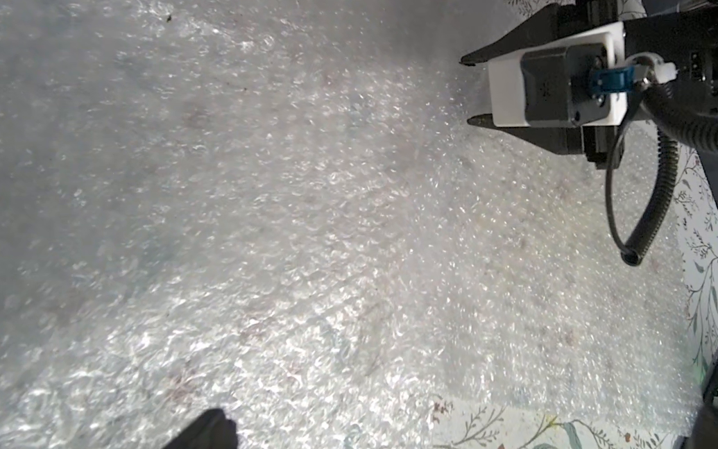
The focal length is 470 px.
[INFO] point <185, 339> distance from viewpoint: 217 mm.
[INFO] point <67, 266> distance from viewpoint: 201 mm.
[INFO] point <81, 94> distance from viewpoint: 211 mm.
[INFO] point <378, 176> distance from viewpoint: 280 mm.
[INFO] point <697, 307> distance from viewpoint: 488 mm.
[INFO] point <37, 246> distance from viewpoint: 197 mm.
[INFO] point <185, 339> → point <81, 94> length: 102 mm.
